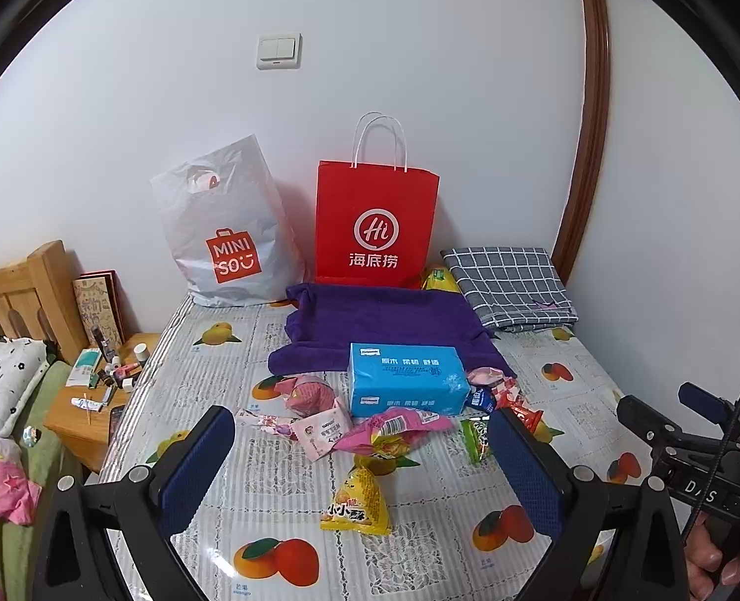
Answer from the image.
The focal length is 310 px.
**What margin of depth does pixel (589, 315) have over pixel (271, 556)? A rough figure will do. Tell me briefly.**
Around 20 in, I think.

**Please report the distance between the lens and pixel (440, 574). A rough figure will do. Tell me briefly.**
Roughly 8 in.

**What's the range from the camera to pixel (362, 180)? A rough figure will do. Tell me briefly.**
About 20 in.

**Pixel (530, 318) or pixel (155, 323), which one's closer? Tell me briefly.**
Pixel (530, 318) is closest.

